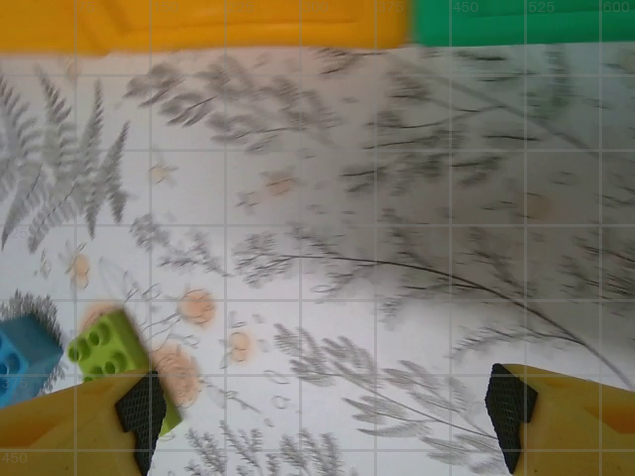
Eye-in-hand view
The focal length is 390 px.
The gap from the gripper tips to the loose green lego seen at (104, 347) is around 14 cm.
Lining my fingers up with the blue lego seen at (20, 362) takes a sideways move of 15 cm left.
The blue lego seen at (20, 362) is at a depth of 19 cm.
